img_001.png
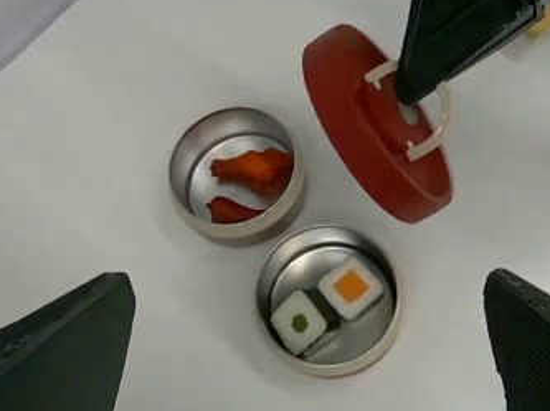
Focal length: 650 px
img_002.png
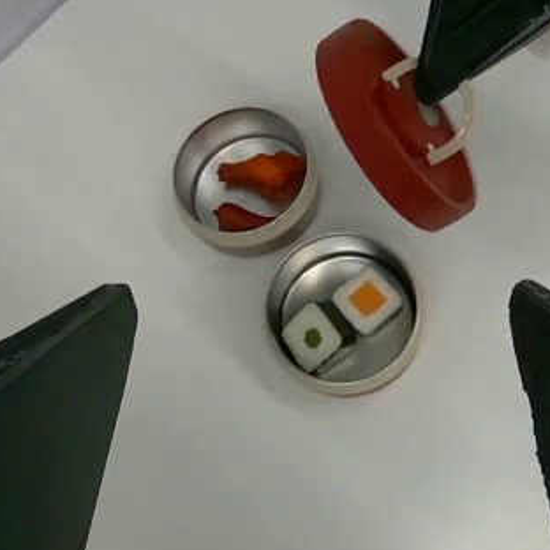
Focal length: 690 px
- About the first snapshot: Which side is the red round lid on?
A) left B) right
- B
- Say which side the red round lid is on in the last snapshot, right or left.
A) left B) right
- B
